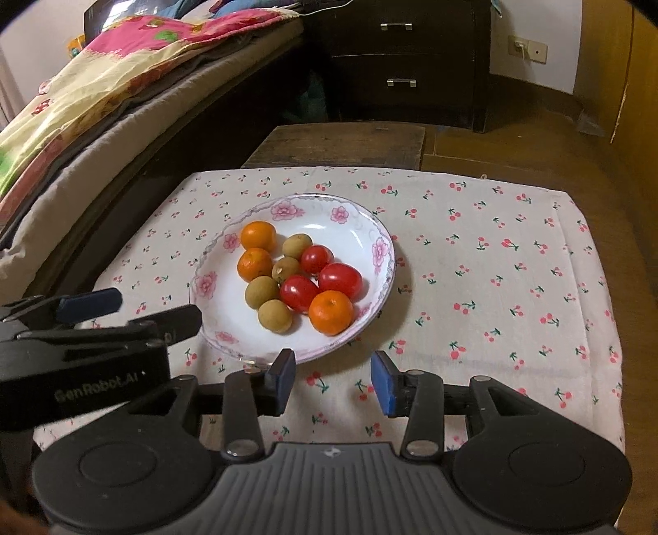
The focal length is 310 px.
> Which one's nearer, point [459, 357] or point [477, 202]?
point [459, 357]
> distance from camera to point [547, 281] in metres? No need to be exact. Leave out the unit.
0.24
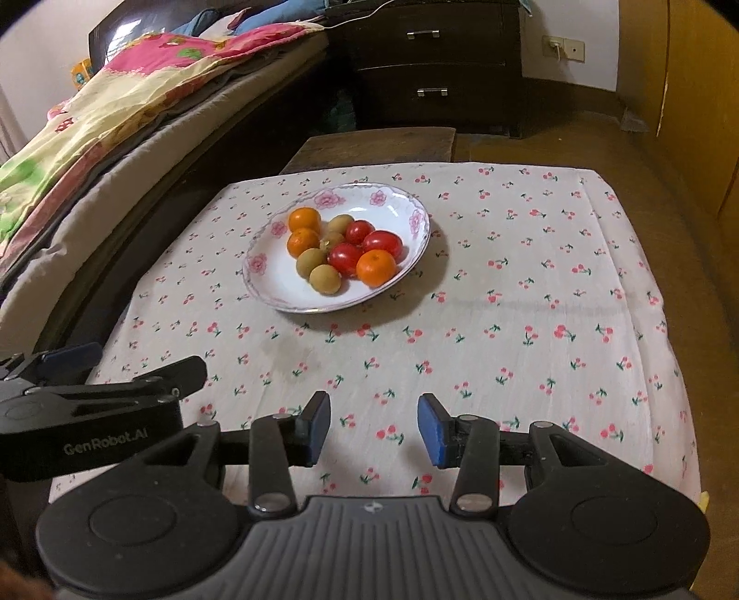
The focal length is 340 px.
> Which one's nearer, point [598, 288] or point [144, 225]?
point [598, 288]
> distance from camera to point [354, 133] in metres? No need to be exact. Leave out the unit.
0.56
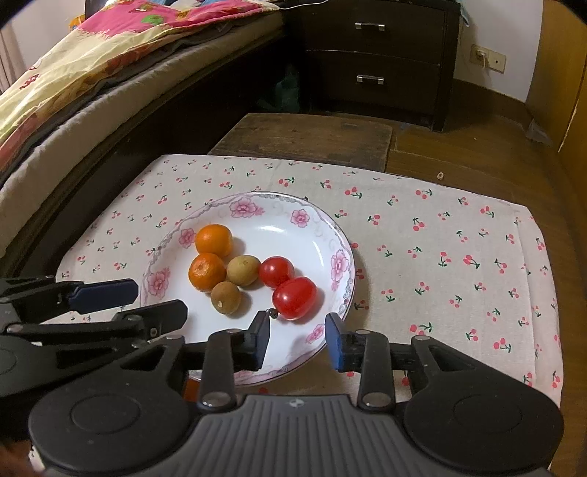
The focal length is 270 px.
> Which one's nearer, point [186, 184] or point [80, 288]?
point [80, 288]
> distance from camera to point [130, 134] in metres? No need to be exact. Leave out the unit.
0.36
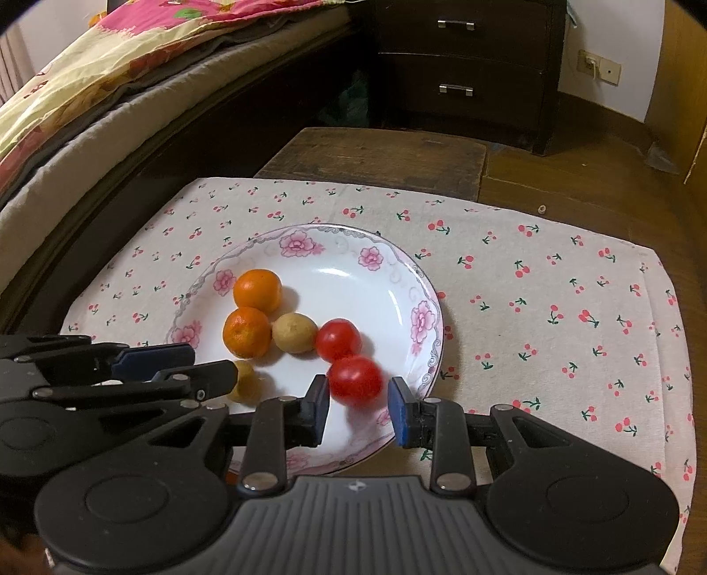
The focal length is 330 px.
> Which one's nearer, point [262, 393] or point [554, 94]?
point [262, 393]
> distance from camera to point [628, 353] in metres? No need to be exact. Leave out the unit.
0.18
